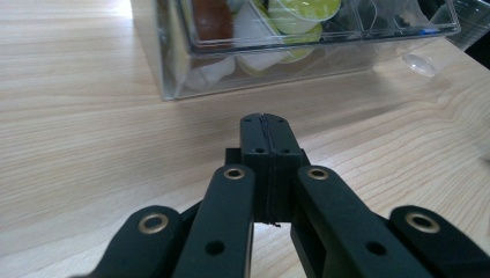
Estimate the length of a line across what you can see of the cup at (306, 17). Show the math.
Real size ≈ 4.3 cm
Opposite edges: (271, 17), (332, 17)
Size in the image = 332 - 271 = 61 px
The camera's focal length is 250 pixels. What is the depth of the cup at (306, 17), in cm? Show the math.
Distance from the camera = focal length · real size / size in the image = 250 · 4.3 / 61 = 17.6 cm
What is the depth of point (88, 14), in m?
0.251
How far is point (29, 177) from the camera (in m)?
0.149
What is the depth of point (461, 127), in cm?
27.9
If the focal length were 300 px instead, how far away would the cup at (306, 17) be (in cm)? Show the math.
Distance from the camera = focal length · real size / size in the image = 300 · 4.3 / 61 = 21.1 cm
